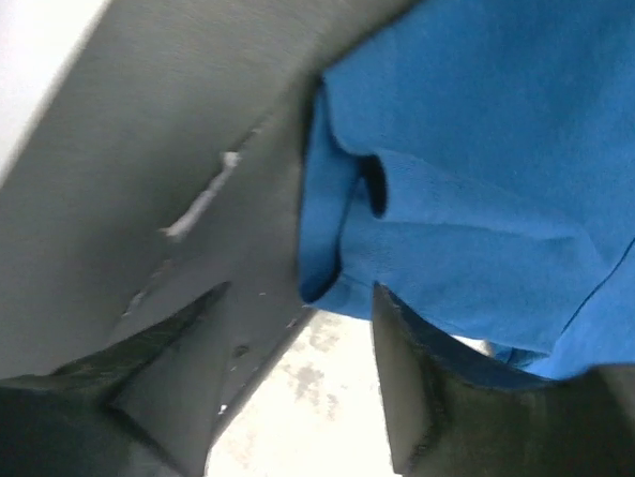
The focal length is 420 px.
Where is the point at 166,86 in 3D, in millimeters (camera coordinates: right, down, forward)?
(-49, -50, 137)

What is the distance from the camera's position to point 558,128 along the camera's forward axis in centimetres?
17.5

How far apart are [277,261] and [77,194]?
7.5 cm

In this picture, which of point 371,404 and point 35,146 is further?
point 371,404

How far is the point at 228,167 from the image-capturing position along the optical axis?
0.496 feet

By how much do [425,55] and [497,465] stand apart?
13.6 cm

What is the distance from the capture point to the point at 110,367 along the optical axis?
0.250ft

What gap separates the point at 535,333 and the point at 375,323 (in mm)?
112

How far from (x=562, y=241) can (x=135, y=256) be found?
0.617ft

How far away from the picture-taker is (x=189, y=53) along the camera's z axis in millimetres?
135

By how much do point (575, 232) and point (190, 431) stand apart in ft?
0.598

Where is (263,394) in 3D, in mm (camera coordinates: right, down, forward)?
(-25, 73, 195)

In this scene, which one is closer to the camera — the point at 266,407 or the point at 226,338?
the point at 226,338

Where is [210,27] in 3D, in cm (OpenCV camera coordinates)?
(-3.4, -6.7, 13.4)

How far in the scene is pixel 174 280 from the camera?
16.1 centimetres

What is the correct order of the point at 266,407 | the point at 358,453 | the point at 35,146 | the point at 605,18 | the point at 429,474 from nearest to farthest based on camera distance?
the point at 429,474, the point at 35,146, the point at 605,18, the point at 266,407, the point at 358,453

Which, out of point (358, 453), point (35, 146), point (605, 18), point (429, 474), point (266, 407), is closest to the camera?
point (429, 474)

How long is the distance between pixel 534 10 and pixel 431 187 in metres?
0.081

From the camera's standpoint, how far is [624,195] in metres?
0.197

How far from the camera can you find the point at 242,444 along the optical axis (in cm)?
20.2

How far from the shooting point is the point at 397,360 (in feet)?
0.330

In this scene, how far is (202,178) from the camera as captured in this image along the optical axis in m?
0.150

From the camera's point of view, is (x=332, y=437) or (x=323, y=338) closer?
(x=323, y=338)
